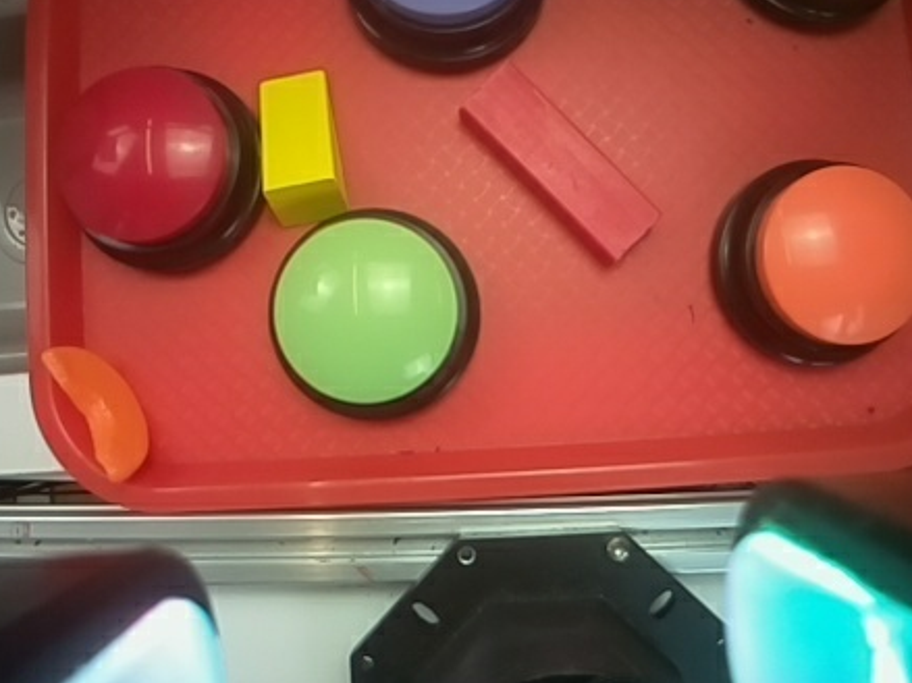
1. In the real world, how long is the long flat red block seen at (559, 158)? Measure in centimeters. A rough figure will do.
around 9 cm
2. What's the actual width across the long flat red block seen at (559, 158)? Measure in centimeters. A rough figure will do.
Just about 3 cm.
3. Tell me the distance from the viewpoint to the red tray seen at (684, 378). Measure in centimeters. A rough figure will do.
I'd estimate 29 cm.
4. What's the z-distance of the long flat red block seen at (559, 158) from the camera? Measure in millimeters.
It's roughly 277 mm from the lens.
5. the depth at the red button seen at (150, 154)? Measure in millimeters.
It's 260 mm away.
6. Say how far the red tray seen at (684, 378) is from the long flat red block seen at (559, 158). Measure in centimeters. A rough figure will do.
Best guess: 11 cm.
